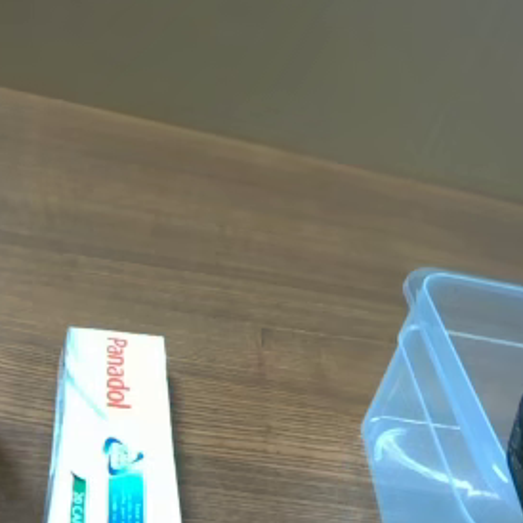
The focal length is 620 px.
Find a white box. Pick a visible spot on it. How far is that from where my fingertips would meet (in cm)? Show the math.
Where the fingertips would meet: at (211, 423), depth ~ 9.5 cm
White box: at (111, 495), depth ~ 23.7 cm
Forward = object depth - fingertip depth = 23.7 - 9.5 = 14.2 cm
Right of the fingertips ~ -4.0 cm
Down from the fingertips ~ 7.8 cm
Straight-line distance = sqrt(forward**2 + right**2 + down**2) = sqrt(14.2**2 + (-4.0)**2 + 7.8**2) = 16.7 cm
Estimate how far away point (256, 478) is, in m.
0.294
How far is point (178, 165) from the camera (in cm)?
54.8
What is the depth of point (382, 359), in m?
0.392
